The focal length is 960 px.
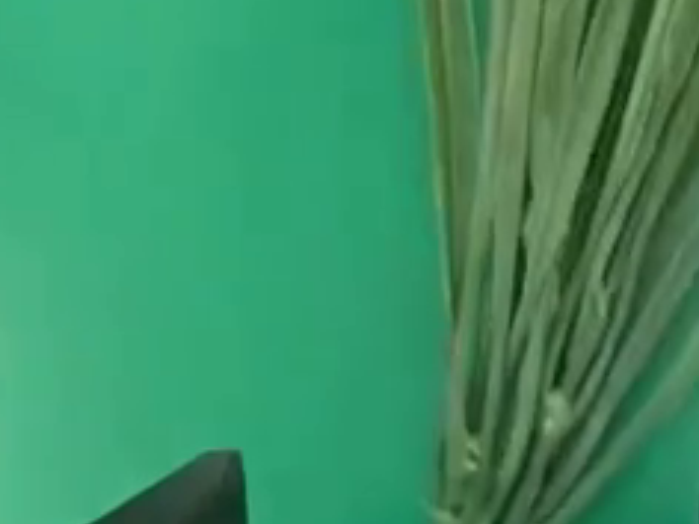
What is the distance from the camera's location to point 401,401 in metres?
0.14

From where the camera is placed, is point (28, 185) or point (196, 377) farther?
point (28, 185)

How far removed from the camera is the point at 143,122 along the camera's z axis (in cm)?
17.4

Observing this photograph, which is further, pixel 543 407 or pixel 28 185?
pixel 28 185

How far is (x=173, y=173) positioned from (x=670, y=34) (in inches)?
3.32

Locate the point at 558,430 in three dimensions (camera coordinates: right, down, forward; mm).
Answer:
(28, 23, 126)

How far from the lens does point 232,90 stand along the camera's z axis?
170 mm

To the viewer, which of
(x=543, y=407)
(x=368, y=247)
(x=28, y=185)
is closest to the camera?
(x=543, y=407)

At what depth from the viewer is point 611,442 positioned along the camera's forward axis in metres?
0.13

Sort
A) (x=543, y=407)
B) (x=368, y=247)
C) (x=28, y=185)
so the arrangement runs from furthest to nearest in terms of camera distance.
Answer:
(x=28, y=185) → (x=368, y=247) → (x=543, y=407)

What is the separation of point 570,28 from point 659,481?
0.06m

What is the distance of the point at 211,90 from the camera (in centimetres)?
17.2

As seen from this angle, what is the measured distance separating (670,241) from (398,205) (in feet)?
0.14

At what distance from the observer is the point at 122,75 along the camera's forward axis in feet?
0.59

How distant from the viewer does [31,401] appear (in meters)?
0.16

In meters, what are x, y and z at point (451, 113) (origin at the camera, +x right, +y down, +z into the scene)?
(0.016, -0.022, 0.147)

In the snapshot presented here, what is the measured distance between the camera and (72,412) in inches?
6.31

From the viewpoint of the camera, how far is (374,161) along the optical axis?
156 mm

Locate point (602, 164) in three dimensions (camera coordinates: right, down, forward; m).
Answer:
(0.035, -0.014, 0.134)

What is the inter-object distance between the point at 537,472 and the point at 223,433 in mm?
51

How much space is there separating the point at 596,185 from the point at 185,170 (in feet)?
0.24

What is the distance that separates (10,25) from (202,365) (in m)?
0.08
